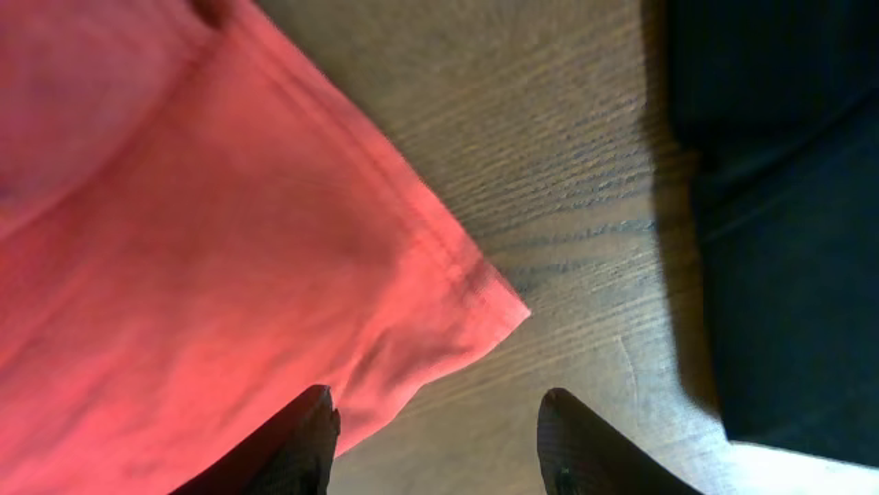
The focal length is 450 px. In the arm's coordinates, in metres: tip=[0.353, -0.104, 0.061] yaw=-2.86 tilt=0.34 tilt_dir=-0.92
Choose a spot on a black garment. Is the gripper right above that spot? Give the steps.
Black garment: at (773, 61)
Spot straight below the gripper: (459, 324)
Gap right in the image ≈ 0.089 m
Gap up in the image ≈ 0.084 m
Image right, in the arm's axes = (cos(yaw), sin(yaw)) = (cos(-2.86), sin(-2.86)) = (-0.961, -0.278)
Image up, in the arm's axes = (-sin(yaw), cos(yaw)) = (0.278, -0.961)
Move = gap right × image right + gap up × image up = 0.089 × (-0.961, -0.278) + 0.084 × (0.278, -0.961) = (-0.062, -0.105) m
Target = tip + move = (0.353, -0.104) + (-0.062, -0.105) = (0.291, -0.209) m
Distance to move = √((-0.062)² + (-0.105)²) = 0.122 m
Lined up (within 0.02 m)? 0.122 ≥ 0.02, so no
